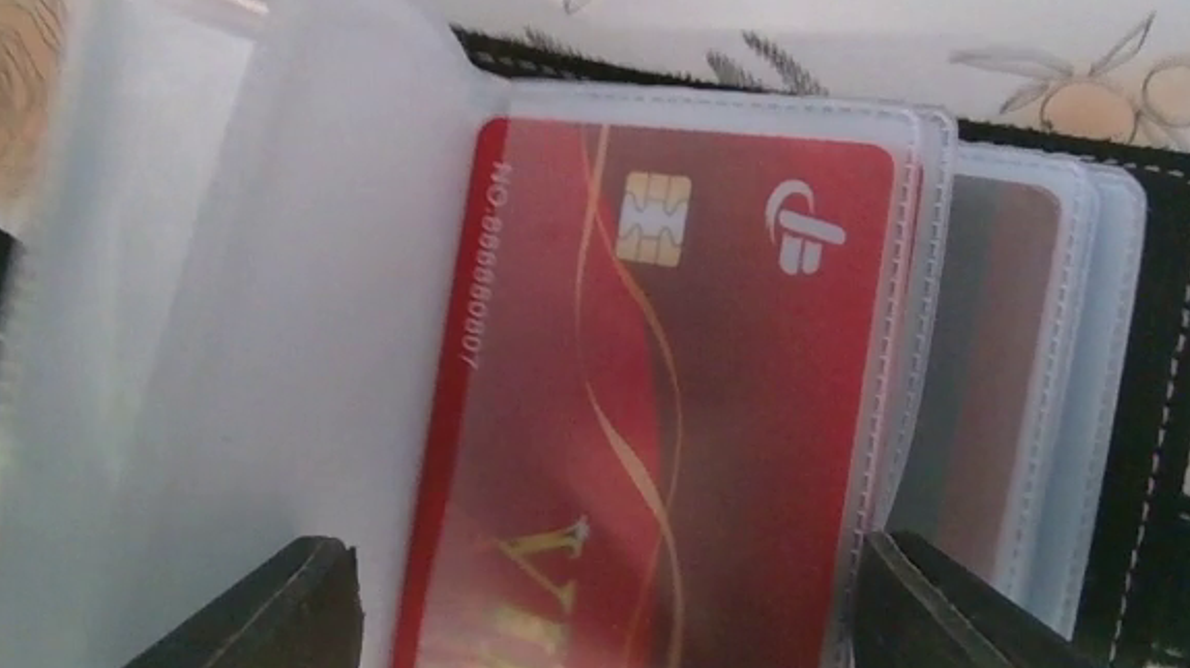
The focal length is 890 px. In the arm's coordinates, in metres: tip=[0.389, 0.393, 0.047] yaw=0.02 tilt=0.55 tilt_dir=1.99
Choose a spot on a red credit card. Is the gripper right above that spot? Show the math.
Red credit card: pixel (657, 342)
Where the gripper would land: (632, 565)
Offset right in the picture ≈ 0.004 m
Offset up in the picture ≈ 0.026 m
Picture right, in the arm's axes = (cos(yaw), sin(yaw)) = (cos(0.02), sin(0.02)) = (1.000, 0.020)
Picture up, in the arm's axes = (-sin(yaw), cos(yaw)) = (-0.020, 1.000)
Move = offset right × picture right + offset up × picture up = 0.004 × (1.000, 0.020) + 0.026 × (-0.020, 1.000) = (0.003, 0.026) m
Target = tip + move = (0.389, 0.393) + (0.003, 0.026) = (0.392, 0.419) m
Length of the move = √(0.003² + 0.026²) = 0.026 m
Lined up (within 0.02 m)? 0.026 ≥ 0.02, so no
